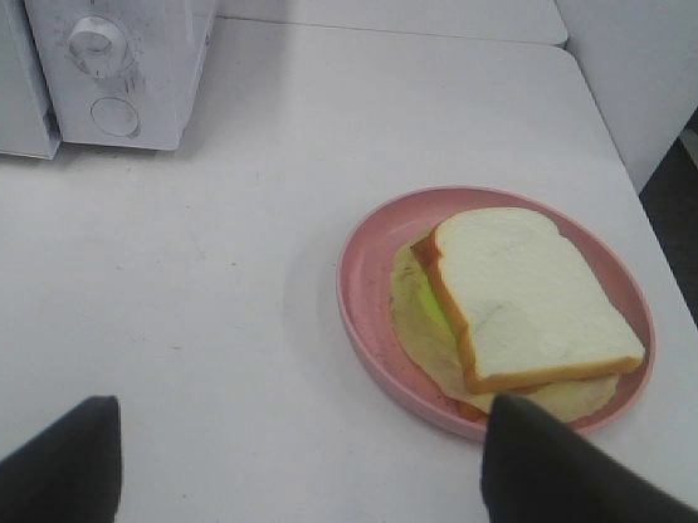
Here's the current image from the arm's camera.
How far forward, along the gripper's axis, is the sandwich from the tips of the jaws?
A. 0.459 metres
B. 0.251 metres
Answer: B
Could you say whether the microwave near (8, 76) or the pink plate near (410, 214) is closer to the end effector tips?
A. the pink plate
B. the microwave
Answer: A
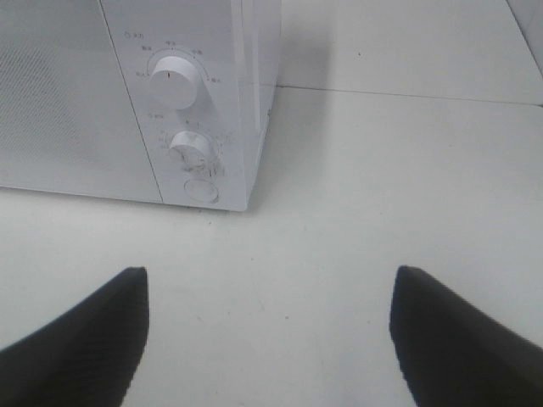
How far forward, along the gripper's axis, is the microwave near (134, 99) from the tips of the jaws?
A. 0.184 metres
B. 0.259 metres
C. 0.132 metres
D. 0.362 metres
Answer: B
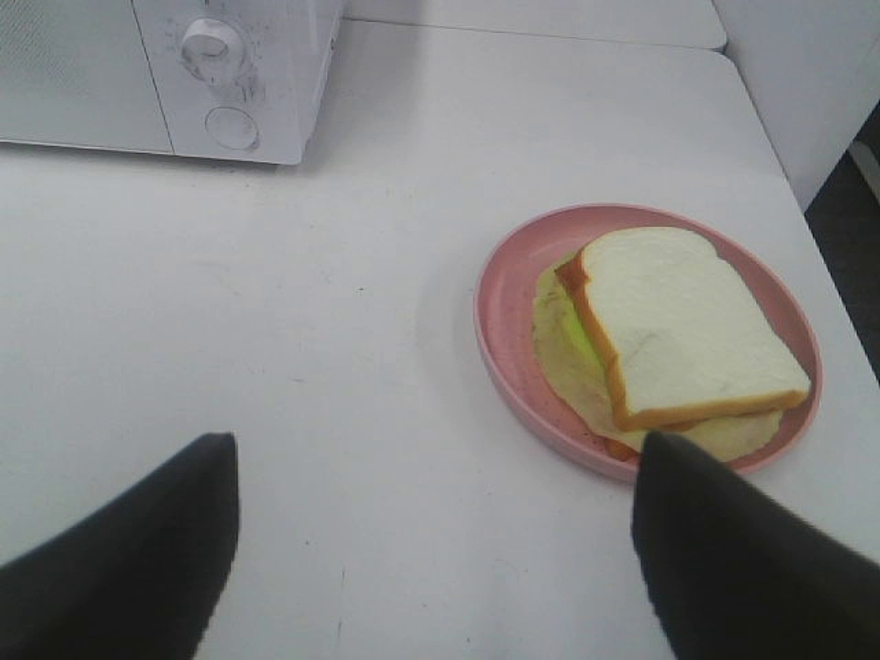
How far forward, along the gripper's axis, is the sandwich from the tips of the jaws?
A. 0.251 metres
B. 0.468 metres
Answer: A
